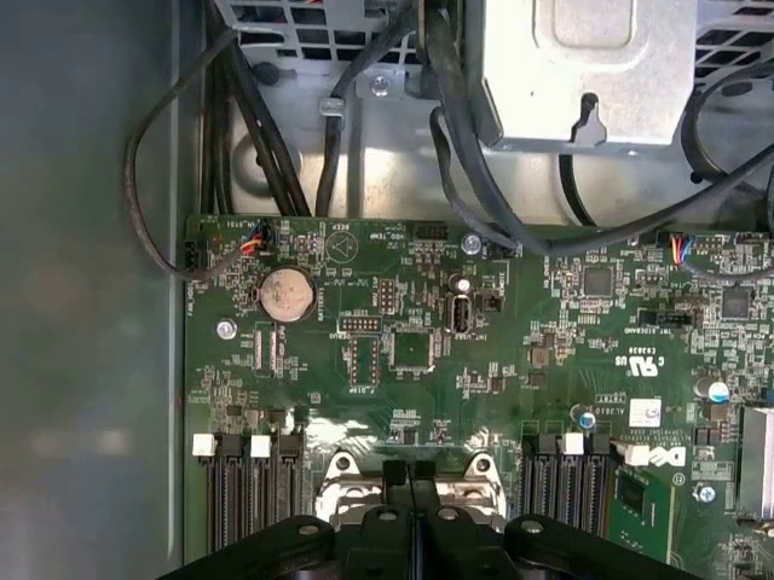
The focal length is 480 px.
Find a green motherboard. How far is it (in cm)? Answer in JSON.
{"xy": [606, 371], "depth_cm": 19.3}
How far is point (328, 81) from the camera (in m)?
0.199
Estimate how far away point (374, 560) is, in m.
0.090
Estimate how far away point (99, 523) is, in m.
0.133
